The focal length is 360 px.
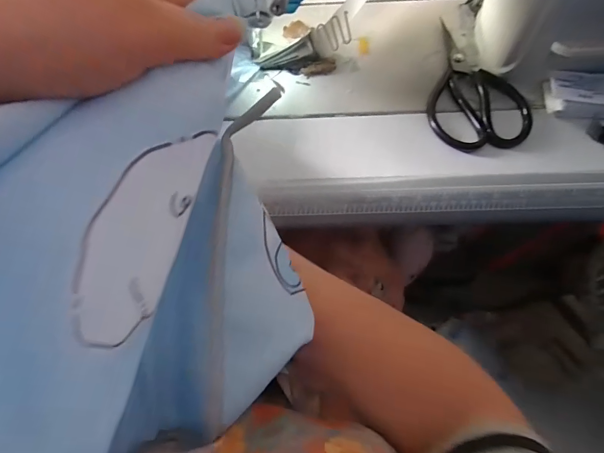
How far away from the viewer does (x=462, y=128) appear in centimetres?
38.4

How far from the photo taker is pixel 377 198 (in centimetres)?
37.1

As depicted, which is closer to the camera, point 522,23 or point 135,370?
point 135,370

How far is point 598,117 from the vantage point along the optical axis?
380 mm

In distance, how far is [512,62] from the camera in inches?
14.96

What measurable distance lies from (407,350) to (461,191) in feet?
0.582

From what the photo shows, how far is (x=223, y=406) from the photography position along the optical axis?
0.220 meters

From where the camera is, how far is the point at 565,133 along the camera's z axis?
379 mm

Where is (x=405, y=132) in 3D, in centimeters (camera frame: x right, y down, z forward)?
(11.2, -10.2, 39.2)

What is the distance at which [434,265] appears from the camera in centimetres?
114.0

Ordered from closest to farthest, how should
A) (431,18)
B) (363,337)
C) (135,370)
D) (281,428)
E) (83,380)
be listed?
(83,380) < (135,370) < (281,428) < (363,337) < (431,18)

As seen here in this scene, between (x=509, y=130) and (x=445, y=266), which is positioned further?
(x=445, y=266)

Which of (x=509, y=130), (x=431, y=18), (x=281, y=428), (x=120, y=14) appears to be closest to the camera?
(x=120, y=14)

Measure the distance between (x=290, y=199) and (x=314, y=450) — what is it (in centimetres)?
22.1

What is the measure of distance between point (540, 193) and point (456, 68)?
16.8cm

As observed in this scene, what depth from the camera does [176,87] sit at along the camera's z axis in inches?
6.43

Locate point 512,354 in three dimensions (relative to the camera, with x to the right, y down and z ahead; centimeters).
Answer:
(53.3, 32.3, 95.2)

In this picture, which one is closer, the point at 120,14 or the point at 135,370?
the point at 120,14

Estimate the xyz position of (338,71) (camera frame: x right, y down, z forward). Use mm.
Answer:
(43, -186, 425)

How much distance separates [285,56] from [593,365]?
83.4 cm

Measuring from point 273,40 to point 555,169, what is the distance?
0.345 meters

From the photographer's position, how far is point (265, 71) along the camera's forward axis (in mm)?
423

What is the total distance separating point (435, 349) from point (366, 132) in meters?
0.223
